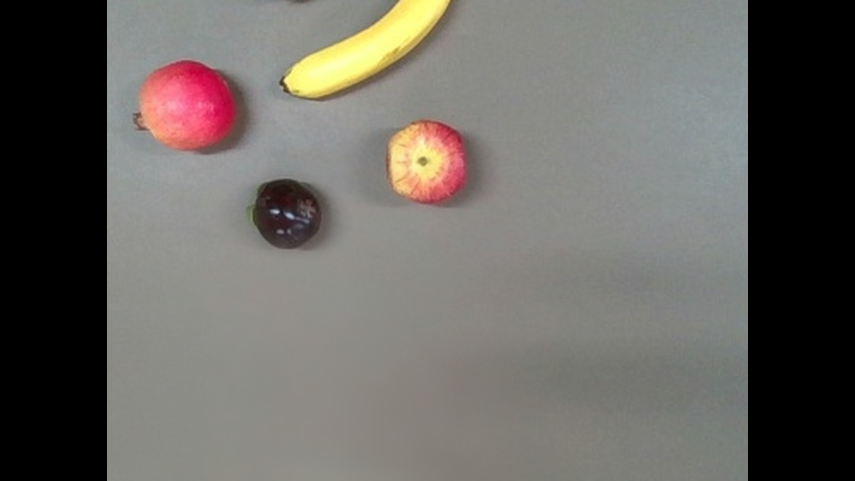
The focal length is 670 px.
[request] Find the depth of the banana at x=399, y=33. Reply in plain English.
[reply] Its depth is about 563 mm.
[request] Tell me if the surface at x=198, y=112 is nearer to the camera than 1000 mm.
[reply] Yes
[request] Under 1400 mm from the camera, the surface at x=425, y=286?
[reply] Yes
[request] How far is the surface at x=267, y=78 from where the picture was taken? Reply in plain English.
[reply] Approximately 604 mm.
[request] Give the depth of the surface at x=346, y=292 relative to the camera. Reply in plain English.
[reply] That's 621 mm.
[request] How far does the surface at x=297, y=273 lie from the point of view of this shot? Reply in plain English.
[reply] It's roughly 620 mm from the lens.
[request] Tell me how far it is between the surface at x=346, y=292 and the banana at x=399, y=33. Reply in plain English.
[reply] Roughly 235 mm.
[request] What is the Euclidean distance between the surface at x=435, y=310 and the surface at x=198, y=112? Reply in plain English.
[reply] Around 273 mm, point to point.
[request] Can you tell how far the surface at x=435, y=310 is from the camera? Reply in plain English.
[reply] It's about 623 mm away.
